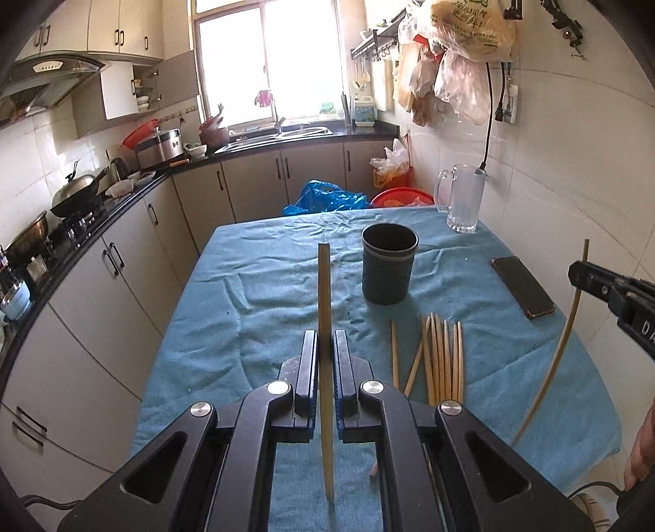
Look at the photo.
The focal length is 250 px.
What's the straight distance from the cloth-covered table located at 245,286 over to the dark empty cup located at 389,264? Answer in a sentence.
The 3D distance between the cloth-covered table located at 245,286 and the dark empty cup located at 389,264 comes to 255 millimeters.
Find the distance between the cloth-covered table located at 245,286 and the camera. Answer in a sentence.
The picture puts the cloth-covered table located at 245,286 at a depth of 435 millimeters.
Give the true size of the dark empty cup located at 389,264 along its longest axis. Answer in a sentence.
The longest side of the dark empty cup located at 389,264 is approximately 125 millimeters.
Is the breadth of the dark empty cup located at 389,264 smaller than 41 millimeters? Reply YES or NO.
NO.
